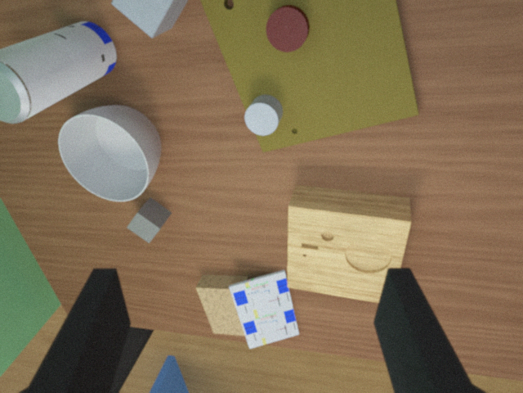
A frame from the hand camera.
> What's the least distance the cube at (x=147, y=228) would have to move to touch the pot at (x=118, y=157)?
3.1 cm
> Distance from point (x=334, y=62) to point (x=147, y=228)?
29.5 cm
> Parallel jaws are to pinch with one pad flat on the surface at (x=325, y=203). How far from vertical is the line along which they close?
90 degrees
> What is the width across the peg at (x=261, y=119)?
3.2 cm
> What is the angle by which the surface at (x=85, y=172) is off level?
83 degrees
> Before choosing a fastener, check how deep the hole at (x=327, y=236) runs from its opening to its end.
0.5 cm
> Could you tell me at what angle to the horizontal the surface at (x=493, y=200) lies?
0 degrees
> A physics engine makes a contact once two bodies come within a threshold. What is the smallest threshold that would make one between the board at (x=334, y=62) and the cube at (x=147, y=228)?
16.4 cm
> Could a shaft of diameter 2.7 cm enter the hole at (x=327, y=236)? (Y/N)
N
